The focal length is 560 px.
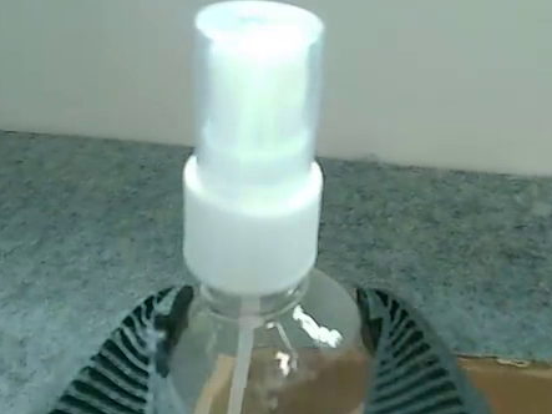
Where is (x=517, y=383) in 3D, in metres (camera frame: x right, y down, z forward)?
(0.065, 0.047, 0.151)

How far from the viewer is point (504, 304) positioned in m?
0.222

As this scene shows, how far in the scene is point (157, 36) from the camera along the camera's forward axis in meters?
0.354

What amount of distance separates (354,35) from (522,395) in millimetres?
206

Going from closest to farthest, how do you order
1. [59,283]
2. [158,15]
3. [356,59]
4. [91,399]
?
[91,399] < [59,283] < [356,59] < [158,15]

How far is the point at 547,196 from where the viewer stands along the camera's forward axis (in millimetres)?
275

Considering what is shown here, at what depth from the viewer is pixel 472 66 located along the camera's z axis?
281 mm

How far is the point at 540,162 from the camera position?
0.961 ft

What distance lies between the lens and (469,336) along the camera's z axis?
212 mm

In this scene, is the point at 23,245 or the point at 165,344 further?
the point at 23,245

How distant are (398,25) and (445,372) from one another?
230mm

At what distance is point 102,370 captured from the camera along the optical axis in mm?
95

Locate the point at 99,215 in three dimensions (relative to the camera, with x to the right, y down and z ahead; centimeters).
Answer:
(-10.2, 0.5, 32.8)

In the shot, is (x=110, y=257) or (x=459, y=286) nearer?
(x=459, y=286)

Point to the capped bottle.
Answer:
(253, 387)

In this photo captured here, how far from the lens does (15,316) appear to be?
266 mm

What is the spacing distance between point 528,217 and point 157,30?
242 millimetres

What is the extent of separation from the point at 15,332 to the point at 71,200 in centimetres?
10.9
